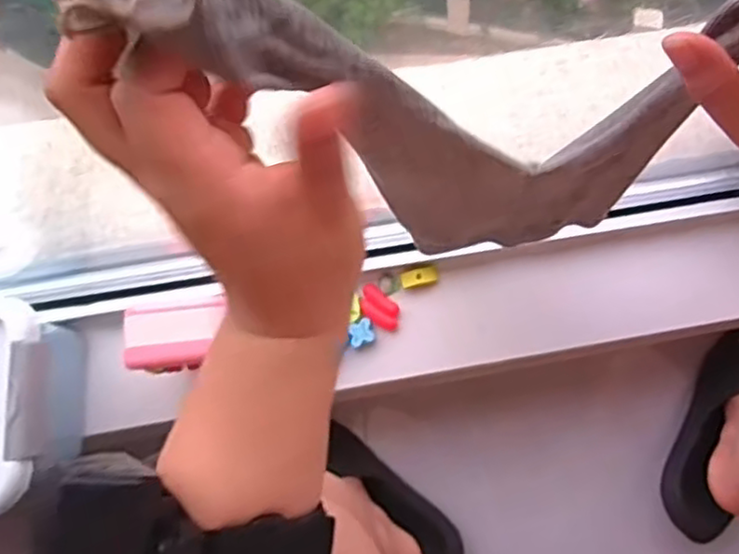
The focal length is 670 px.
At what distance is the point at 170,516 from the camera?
260mm

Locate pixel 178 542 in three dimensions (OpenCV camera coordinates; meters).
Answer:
(-0.061, 0.086, 0.258)

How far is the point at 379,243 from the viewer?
679 millimetres

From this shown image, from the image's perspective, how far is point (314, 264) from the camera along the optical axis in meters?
0.26

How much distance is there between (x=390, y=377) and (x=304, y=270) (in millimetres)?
486

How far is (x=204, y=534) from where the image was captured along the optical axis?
0.26 m

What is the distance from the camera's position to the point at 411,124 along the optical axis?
0.35 meters

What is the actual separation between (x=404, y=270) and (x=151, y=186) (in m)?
0.51

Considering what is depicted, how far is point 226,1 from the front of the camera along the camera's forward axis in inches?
8.65

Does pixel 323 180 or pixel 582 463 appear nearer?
pixel 323 180

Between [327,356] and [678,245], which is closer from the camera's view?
[327,356]

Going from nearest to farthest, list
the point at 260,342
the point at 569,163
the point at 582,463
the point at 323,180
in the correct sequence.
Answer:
the point at 323,180, the point at 260,342, the point at 569,163, the point at 582,463

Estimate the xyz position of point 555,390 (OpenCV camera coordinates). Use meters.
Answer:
(0.336, 0.199, 1.201)

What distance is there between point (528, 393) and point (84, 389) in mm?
731

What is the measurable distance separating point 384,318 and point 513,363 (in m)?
0.15

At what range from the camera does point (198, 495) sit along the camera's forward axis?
0.27 metres

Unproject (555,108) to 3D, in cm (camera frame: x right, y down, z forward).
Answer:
(22.9, -20.6, 77.8)

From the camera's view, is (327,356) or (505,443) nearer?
(327,356)

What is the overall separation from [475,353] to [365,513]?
0.20 m

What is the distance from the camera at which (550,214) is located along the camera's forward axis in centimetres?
55.3

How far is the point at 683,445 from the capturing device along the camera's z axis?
0.77 m

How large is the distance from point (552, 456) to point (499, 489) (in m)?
0.10

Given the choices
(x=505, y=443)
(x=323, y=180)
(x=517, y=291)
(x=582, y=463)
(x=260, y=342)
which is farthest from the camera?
(x=505, y=443)
